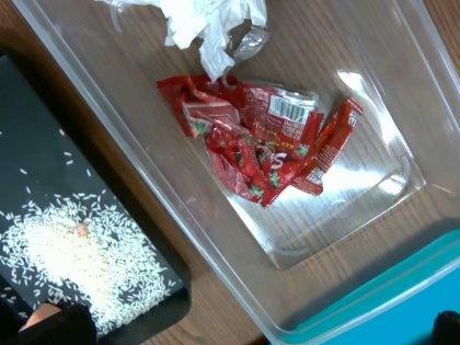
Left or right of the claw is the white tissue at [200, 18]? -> Left, that's it.
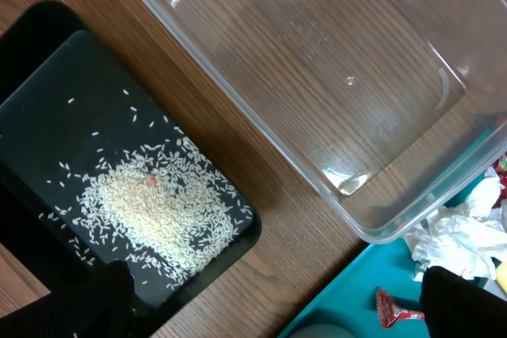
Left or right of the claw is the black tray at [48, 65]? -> Left, that's it.
